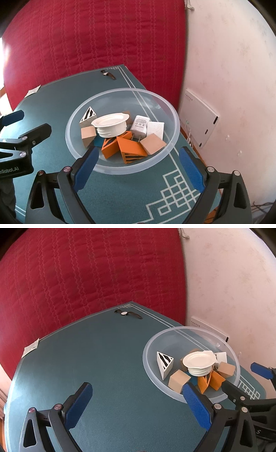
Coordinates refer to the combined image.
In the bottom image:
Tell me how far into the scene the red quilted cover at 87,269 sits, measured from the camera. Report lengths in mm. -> Approx. 476 mm
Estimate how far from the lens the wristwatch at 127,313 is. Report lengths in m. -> Approx. 0.486 m
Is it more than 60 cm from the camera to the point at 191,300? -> Yes
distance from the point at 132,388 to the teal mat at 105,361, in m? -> Approx. 0.111 m
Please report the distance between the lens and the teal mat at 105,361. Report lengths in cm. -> Approx. 27.2 cm
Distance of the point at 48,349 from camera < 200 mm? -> No
